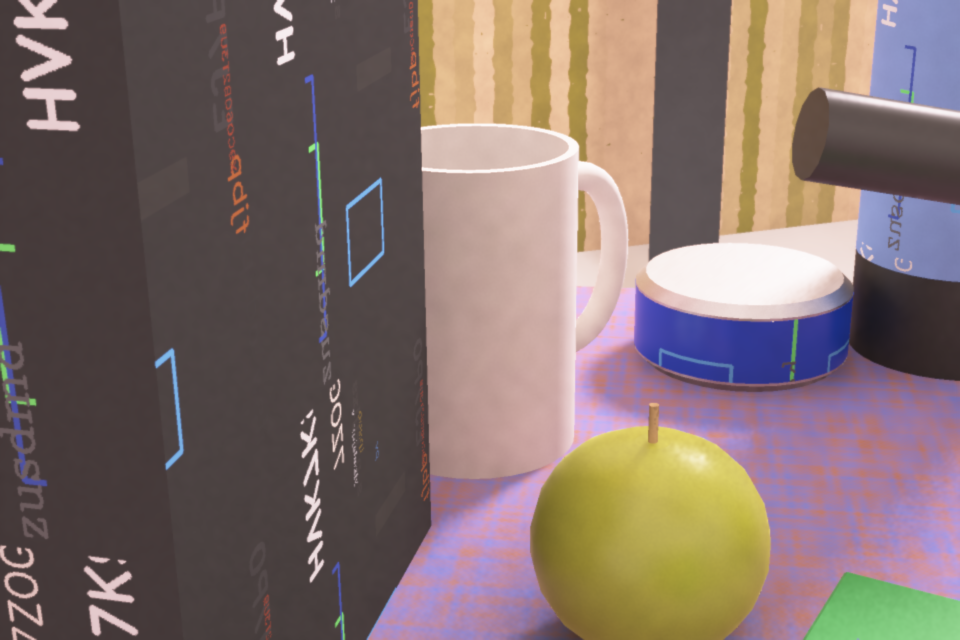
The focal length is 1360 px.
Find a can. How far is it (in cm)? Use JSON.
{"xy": [742, 316], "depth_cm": 50.0}
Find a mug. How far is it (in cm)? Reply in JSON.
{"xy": [509, 293], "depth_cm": 42.8}
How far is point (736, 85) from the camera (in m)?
3.506
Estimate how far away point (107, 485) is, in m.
0.240
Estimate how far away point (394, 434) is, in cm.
37.1
